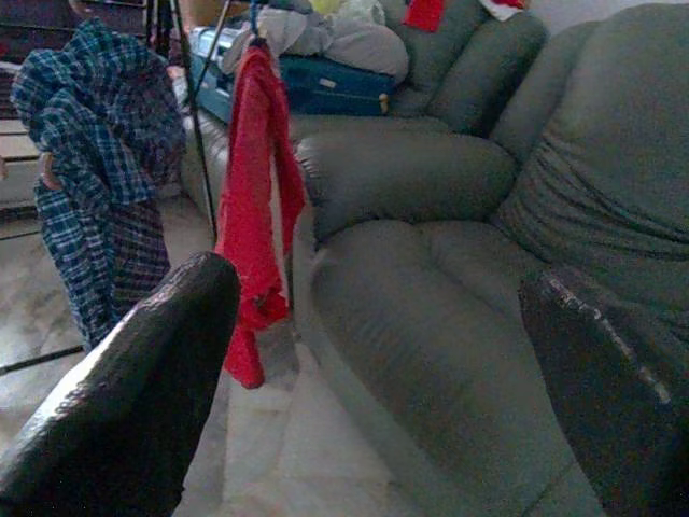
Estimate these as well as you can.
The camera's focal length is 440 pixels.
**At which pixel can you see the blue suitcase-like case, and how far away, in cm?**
(313, 86), 108.0 cm

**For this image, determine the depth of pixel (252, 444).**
86.1 cm.

